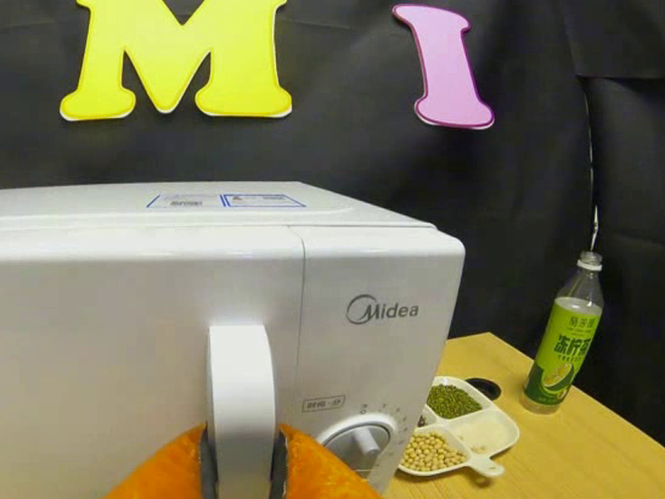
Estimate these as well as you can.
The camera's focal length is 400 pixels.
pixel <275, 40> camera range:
54.7 centimetres
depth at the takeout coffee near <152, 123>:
not visible
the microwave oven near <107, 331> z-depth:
11.5 centimetres
